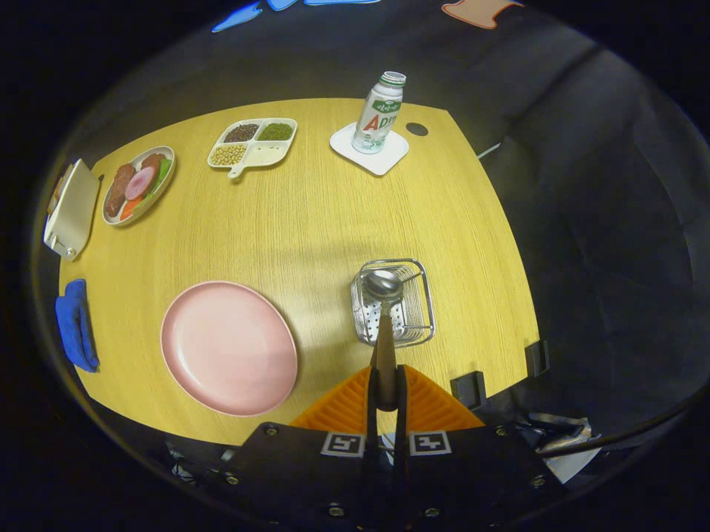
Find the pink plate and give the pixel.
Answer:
[231, 347]

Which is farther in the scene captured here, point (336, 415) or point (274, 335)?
point (274, 335)

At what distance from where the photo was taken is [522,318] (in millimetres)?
369

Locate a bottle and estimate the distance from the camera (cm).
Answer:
(379, 111), 30.4 cm

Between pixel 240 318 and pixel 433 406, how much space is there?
10.88 inches

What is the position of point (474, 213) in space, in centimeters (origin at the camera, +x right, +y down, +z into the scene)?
(23.6, -12.5, 42.6)

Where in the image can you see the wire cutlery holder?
(394,303)

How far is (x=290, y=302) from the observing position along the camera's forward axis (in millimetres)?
317

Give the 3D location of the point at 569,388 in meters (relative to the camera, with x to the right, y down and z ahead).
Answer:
(0.840, 0.583, 0.523)

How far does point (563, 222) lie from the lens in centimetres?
46.8

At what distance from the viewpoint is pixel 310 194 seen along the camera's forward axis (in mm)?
374

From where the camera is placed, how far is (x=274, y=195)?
1.186 feet

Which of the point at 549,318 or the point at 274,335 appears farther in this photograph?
the point at 549,318

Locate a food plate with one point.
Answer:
(137, 185)

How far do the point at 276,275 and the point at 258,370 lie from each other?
0.153 meters

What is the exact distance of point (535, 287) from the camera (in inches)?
25.29

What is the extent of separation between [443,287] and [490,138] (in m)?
0.663

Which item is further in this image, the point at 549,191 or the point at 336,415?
the point at 549,191

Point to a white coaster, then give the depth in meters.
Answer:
(370, 151), 0.413 meters

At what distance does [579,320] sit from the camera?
472 mm

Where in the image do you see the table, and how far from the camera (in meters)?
(325,215), 0.368 meters

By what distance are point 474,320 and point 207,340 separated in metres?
0.415

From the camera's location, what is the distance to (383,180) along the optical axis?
1.344 ft
